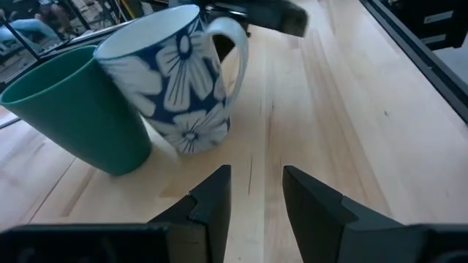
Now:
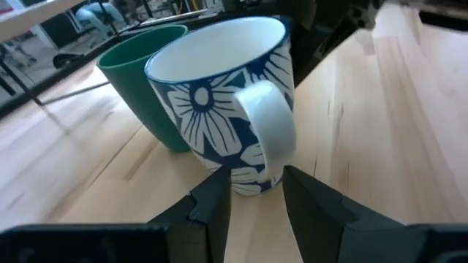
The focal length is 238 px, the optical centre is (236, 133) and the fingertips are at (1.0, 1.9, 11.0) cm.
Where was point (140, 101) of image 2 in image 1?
[68, 131]
